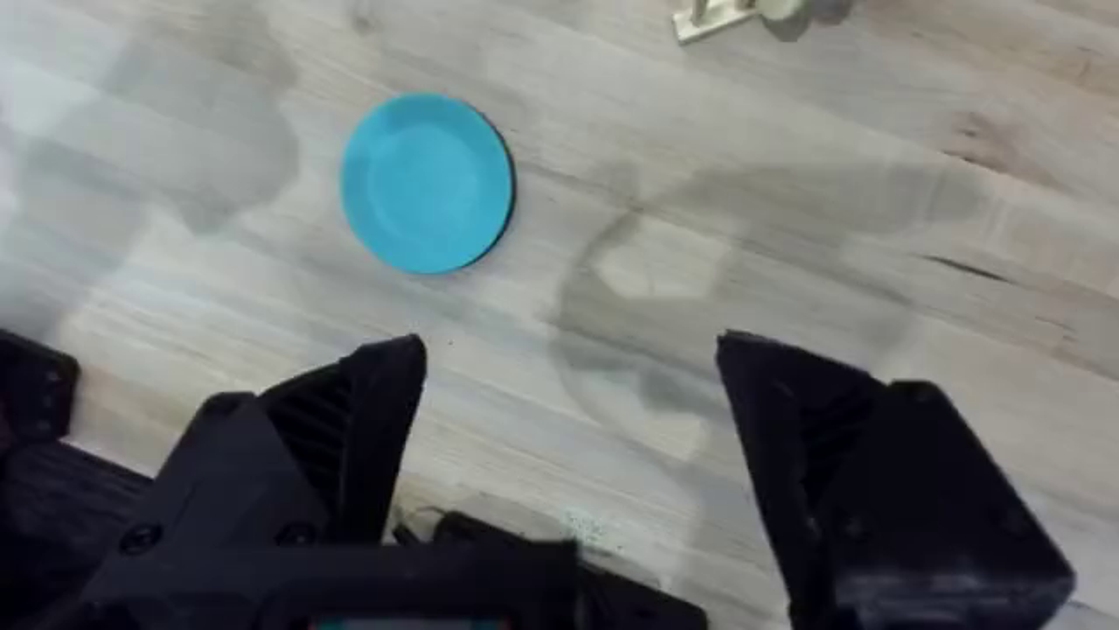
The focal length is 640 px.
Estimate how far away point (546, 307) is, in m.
0.425
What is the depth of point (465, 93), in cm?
40.9
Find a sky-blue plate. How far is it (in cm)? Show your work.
Location: (425, 160)
Edge pixels: (427, 93), (427, 272)
Size in pixels = 272 - 93 = 179 px
Actual size ~ 11.4 cm
Distance = focal length * actual size / size in pixels = 640 * 11.4 / 179 = 40.8 cm
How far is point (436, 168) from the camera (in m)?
0.414
